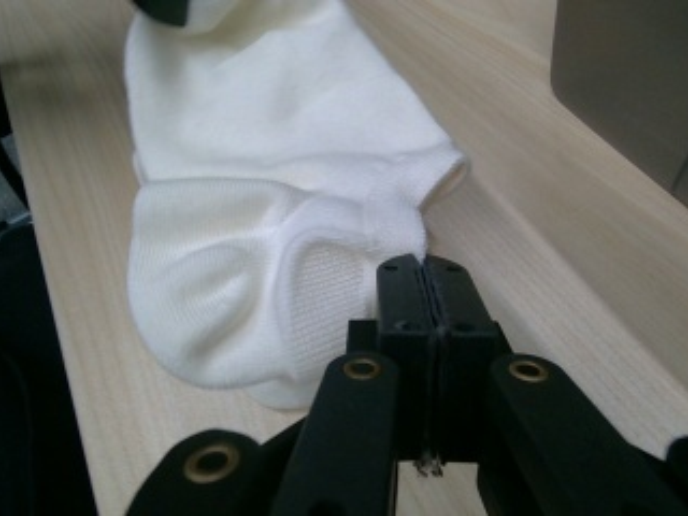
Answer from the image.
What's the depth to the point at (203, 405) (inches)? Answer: 6.1 in
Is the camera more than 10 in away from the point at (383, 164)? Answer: no
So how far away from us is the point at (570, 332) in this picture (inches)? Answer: 5.4 in
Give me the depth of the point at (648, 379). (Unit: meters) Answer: 0.126 m
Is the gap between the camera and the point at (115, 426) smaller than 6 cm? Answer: no
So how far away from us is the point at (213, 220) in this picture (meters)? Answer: 0.100 m
